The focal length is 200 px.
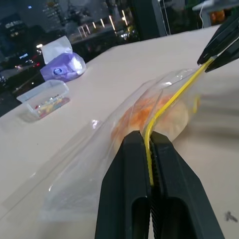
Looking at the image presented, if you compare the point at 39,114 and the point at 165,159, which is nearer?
the point at 165,159

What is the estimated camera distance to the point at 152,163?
72mm

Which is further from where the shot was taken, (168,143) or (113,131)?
(113,131)

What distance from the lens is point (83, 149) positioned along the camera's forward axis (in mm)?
268

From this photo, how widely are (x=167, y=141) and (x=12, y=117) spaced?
0.515 metres

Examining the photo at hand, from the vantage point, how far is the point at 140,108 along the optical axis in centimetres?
19.7

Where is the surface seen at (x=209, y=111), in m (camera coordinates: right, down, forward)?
(0.111, -0.010, 0.238)

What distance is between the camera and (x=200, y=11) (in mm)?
984

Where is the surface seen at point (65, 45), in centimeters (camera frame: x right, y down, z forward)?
(-16.8, -22.9, 61.0)

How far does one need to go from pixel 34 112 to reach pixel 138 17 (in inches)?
34.72

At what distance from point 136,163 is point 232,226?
0.110m

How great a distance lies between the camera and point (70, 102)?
17.67 inches

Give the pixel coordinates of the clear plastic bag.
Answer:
(101,144)

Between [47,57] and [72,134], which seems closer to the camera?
[72,134]

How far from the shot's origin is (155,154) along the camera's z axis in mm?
74

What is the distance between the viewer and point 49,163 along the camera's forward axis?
0.885ft

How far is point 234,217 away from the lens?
13.3 centimetres

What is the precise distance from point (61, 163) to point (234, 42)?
246 millimetres
